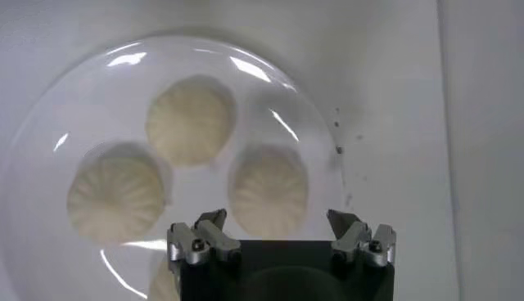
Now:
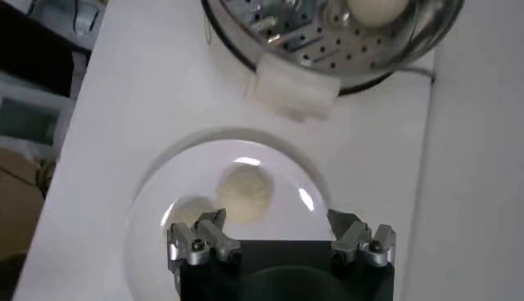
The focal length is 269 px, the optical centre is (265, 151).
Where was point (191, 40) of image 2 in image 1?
out of view
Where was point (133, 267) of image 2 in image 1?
[15, 271]
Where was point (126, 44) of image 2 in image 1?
out of view
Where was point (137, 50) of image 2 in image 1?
out of view
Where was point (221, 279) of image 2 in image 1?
on the gripper
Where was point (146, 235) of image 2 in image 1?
[28, 218]
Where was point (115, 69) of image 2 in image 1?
out of view
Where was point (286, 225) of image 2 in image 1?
[247, 165]
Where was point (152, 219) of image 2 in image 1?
[32, 191]
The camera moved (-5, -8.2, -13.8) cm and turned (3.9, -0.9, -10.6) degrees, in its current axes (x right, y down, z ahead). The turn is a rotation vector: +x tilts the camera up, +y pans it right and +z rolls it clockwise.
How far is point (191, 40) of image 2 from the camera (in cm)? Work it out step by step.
Match in image 1: out of view, so can't triangulate
Depth ≈ 41.8 cm
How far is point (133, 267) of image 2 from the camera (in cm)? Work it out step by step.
Match in image 1: (15, 271)
Lens distortion: small
With the camera's turn undone = (15, 271) rotated by (-3.9, 0.9, 10.6) degrees = (-3, 243)
Parallax in x = -3 - 133 = -136 px
Pixels from centre = -3 - 265 = -268 px
Depth = (focal length * move right - pixels from centre * move ahead) / parallax = (269 * (-5) - (-268) * (-13.8)) / (-136) = (-1345 - 3698.4) / (-136) = -5043.4 / (-136) = 37.1 cm
